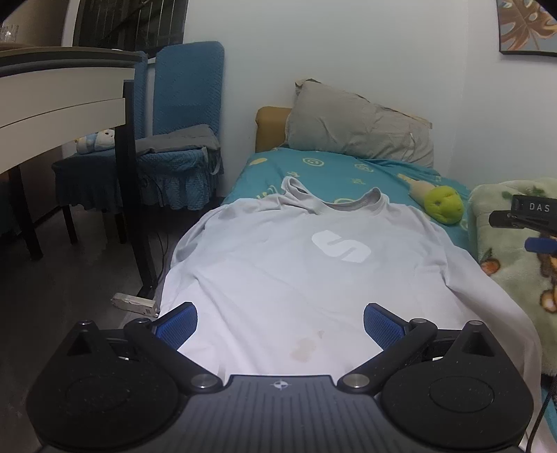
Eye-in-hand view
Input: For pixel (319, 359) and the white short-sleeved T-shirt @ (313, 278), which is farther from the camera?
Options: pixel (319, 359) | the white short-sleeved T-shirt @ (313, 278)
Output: the white short-sleeved T-shirt @ (313, 278)
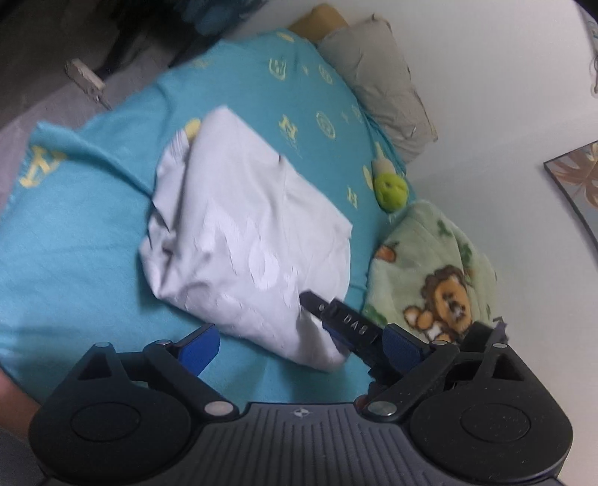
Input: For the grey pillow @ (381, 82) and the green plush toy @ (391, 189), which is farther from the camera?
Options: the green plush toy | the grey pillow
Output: the grey pillow
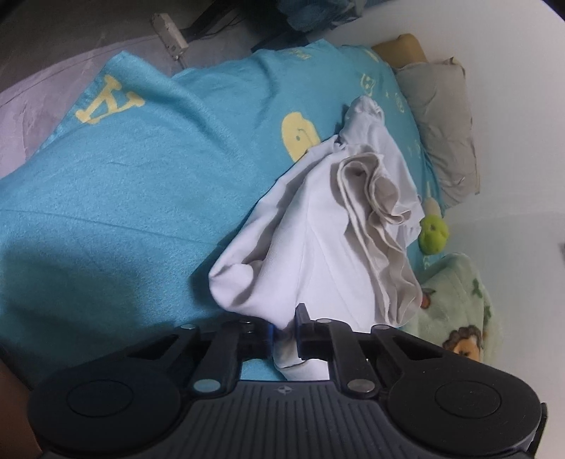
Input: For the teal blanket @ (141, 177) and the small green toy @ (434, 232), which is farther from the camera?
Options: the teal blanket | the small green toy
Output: the small green toy
